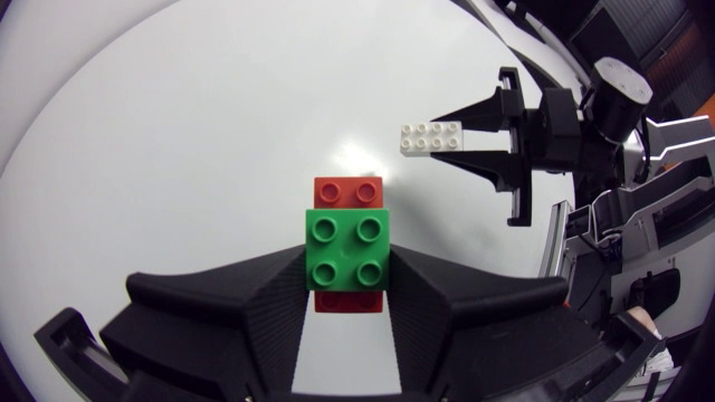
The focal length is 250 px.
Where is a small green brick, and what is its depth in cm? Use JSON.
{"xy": [346, 232], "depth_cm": 9.8}
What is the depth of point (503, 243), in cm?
32.3
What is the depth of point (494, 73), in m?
0.51
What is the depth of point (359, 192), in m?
0.12
